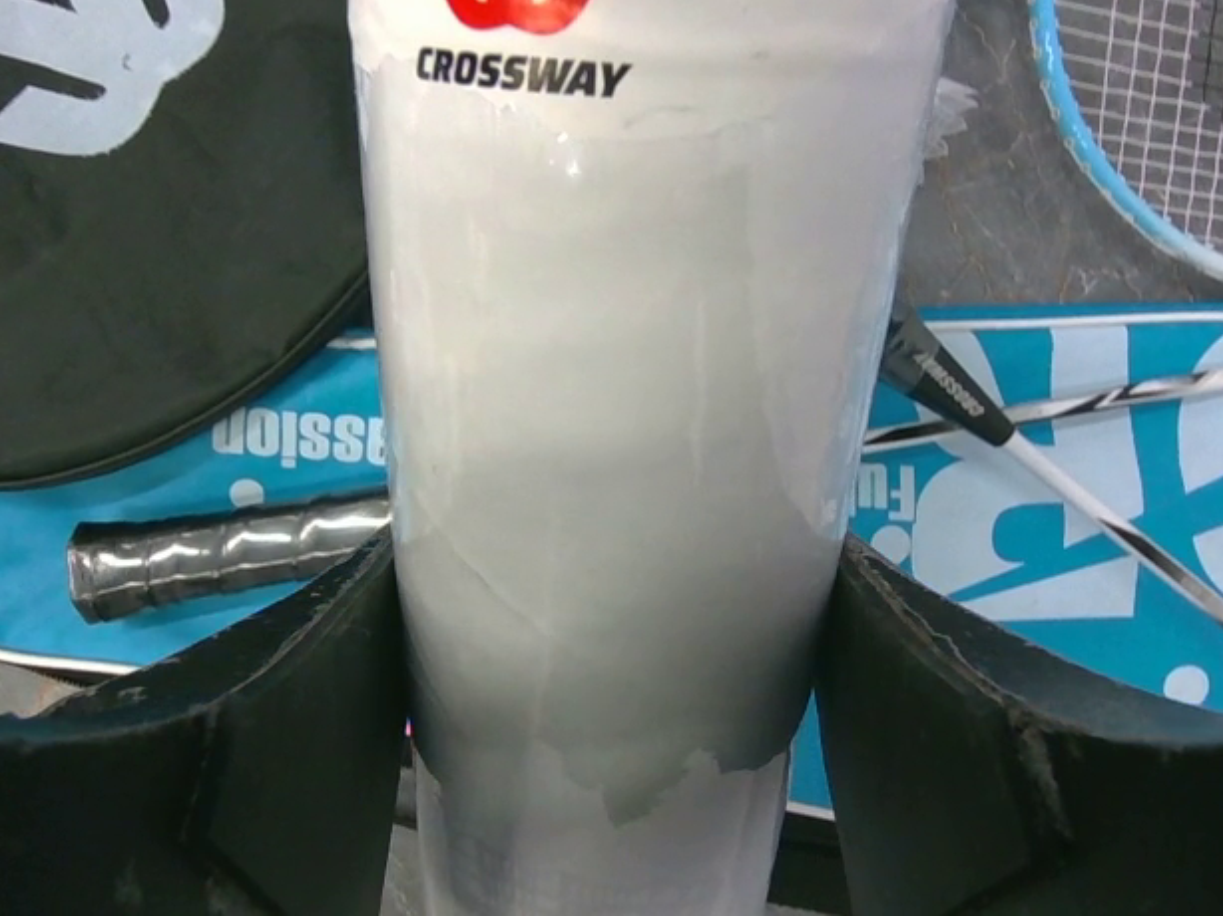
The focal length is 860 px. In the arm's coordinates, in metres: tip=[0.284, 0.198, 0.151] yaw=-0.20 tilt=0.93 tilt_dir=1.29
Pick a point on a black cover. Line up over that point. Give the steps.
Black cover: pixel (74, 263)
Spot straight below the gripper: (616, 537)
Offset right in the picture ~ -0.146 m
Offset up in the picture ~ 0.071 m
Picture right, in the arm's axes = (cos(yaw), sin(yaw)) = (cos(-0.20), sin(-0.20)) = (0.980, -0.199)
Picture up, in the arm's axes = (-sin(yaw), cos(yaw)) = (0.199, 0.980)
Move = offset right * picture right + offset up * picture up = -0.146 * (0.980, -0.199) + 0.071 * (0.199, 0.980) = (-0.129, 0.099) m
Target = tip + move = (0.284, 0.198) + (-0.129, 0.099) = (0.155, 0.297) m
Distance to move = sqrt((-0.129)**2 + 0.099**2) = 0.163 m
Lined up already (within 0.02 m)? 0.163 >= 0.02, so no
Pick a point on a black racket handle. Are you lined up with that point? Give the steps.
Black racket handle: pixel (146, 566)
Spot straight below the gripper: (616, 537)
Offset right in the picture ~ -0.124 m
Offset up in the picture ~ -0.015 m
Picture right, in the arm's axes = (cos(yaw), sin(yaw)) = (cos(-0.20), sin(-0.20)) = (0.980, -0.199)
Picture up, in the arm's axes = (-sin(yaw), cos(yaw)) = (0.199, 0.980)
Move = offset right * picture right + offset up * picture up = -0.124 * (0.980, -0.199) + (-0.015) * (0.199, 0.980) = (-0.125, 0.010) m
Target = tip + move = (0.284, 0.198) + (-0.125, 0.010) = (0.159, 0.208) m
Distance to move = sqrt((-0.125)**2 + 0.010**2) = 0.125 m
Lined up (within 0.02 m)? 0.125 >= 0.02, so no
